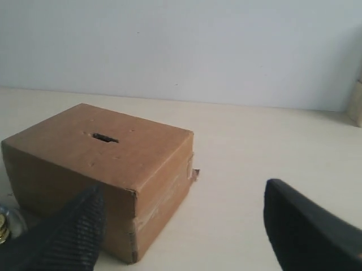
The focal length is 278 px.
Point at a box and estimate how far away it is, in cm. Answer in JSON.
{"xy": [101, 169], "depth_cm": 28.9}
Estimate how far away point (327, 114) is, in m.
0.65
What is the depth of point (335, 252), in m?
0.07
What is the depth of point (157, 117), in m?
0.62
